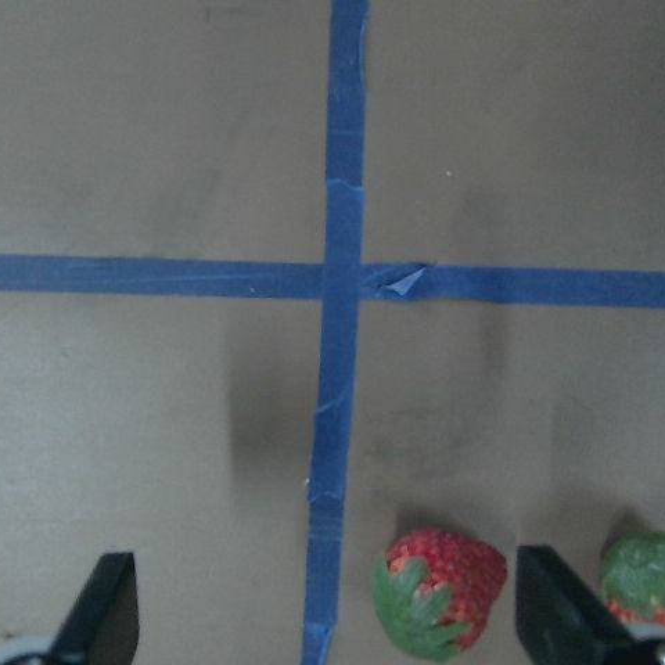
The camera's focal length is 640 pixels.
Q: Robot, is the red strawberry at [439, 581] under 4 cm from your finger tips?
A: Yes.
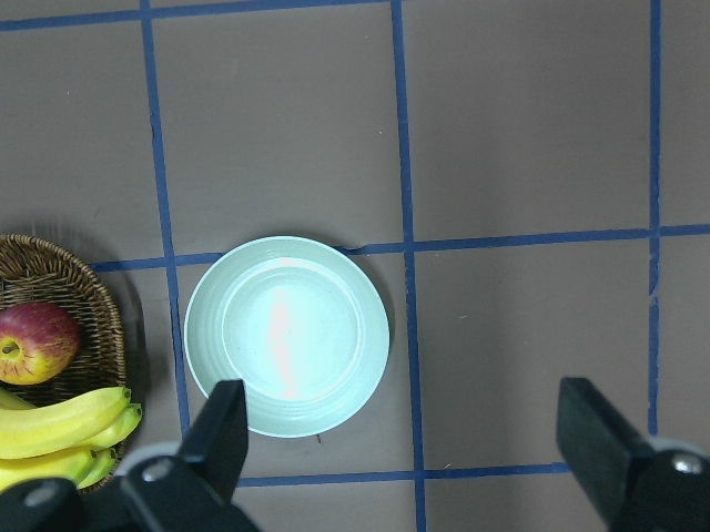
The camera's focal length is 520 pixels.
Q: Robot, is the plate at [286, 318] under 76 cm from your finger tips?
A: Yes.
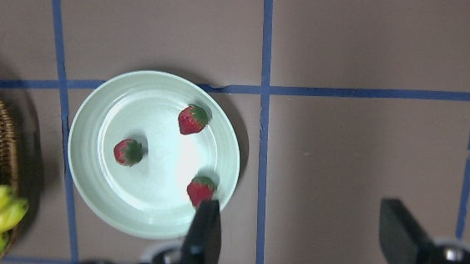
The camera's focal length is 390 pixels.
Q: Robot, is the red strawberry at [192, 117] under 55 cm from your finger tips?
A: Yes.
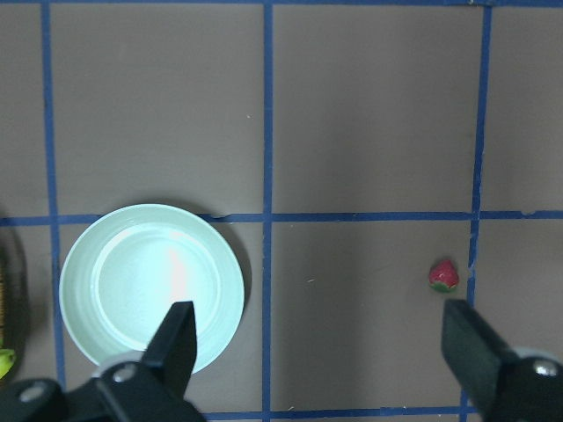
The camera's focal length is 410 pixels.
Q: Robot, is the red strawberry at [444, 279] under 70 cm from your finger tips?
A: Yes.
